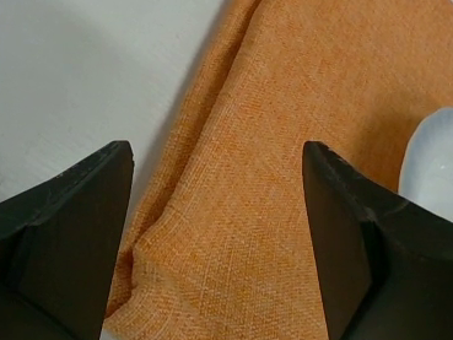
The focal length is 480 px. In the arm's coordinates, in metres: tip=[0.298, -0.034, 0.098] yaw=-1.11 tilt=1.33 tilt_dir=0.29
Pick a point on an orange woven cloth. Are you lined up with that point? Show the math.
Orange woven cloth: pixel (341, 44)
Going straight down, the gripper lands at: (114, 197)
Offset right in the picture ≈ 0.150 m
Offset up in the picture ≈ 0.120 m
Picture right, in the arm's axes = (cos(yaw), sin(yaw)) = (cos(-1.11), sin(-1.11)) = (0.445, -0.896)
Picture up, in the arm's axes = (-sin(yaw), cos(yaw)) = (0.896, 0.445)
Move = offset right × picture right + offset up × picture up = 0.150 × (0.445, -0.896) + 0.120 × (0.896, 0.445) = (0.174, -0.081) m
Goal = tip + move = (0.298, -0.034) + (0.174, -0.081) = (0.472, -0.115) m
Length of the move = √(0.174² + (-0.081)²) = 0.192 m
Lined up (within 0.02 m)? 0.192 ≥ 0.02, so no
